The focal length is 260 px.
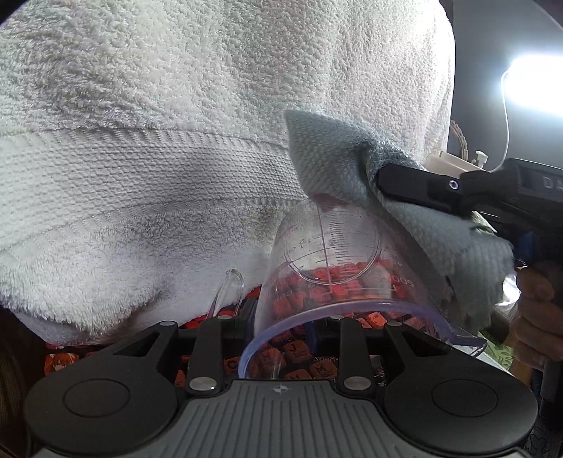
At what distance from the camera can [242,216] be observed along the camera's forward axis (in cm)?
20.8

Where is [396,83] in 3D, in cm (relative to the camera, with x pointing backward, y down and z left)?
(-25.8, -19.7, -13.8)

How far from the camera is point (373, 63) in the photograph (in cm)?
22.5

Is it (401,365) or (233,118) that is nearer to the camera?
(401,365)

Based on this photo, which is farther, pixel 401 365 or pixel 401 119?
pixel 401 119

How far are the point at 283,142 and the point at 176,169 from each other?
9.2cm

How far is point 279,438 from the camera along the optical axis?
0.041 metres

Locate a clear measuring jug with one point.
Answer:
(327, 268)

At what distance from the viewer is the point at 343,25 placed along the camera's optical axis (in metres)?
0.175

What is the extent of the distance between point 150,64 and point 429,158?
14.38 inches

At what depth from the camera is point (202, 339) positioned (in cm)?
7.9

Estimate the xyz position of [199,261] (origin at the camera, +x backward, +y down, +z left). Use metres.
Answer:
(-0.196, 0.016, 0.068)

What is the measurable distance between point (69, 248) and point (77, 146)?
51 mm

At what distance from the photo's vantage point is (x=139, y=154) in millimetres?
122

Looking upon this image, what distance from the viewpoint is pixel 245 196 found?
0.201m

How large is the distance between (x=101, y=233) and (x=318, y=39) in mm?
215

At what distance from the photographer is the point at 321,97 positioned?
0.202m

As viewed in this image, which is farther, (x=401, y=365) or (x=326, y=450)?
(x=401, y=365)
